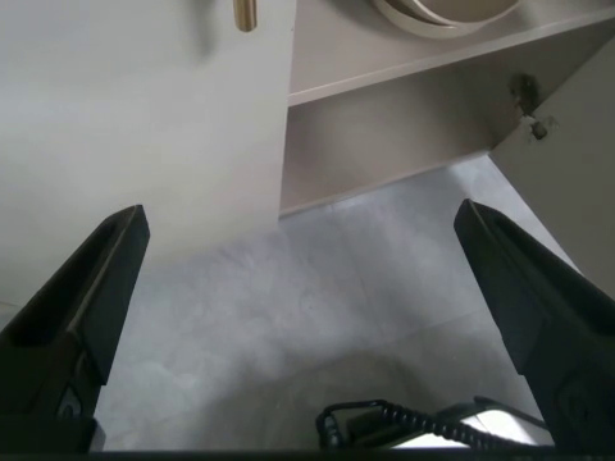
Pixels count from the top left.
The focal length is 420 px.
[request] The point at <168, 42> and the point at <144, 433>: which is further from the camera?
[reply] The point at <144, 433>
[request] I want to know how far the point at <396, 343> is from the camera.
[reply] 68.4 centimeters
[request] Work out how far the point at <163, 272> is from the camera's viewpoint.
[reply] 67.5 centimeters
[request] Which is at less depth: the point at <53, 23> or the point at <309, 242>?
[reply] The point at <53, 23>
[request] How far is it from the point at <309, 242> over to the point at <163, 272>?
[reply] 24.9 centimeters
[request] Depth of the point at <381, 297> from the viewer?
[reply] 70.0 centimeters
